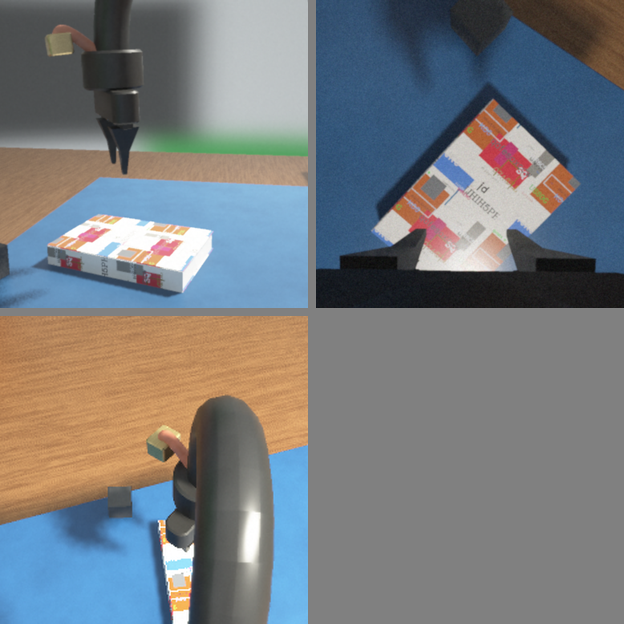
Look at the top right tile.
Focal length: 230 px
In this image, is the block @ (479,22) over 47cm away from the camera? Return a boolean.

false

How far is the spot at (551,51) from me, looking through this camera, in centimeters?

26.4cm

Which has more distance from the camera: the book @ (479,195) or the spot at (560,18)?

the spot at (560,18)

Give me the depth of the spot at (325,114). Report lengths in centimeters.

25.7cm

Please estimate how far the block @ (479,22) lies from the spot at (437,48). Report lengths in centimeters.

6.1cm

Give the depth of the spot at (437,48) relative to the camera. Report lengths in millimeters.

256mm

